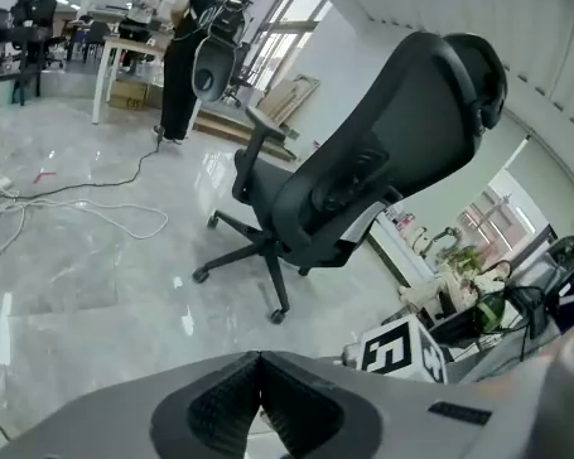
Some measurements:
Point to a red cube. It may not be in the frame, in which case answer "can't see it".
can't see it
I'm wondering how far the black office chair @ (358, 178) is from the spot at (86, 322). Roughly is fine. It may not be in the frame, in which case answer "can't see it".
about 97 cm
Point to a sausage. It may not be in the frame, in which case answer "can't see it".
can't see it
Depth to the spot at (215, 117), please. Roughly is fine.
about 243 cm
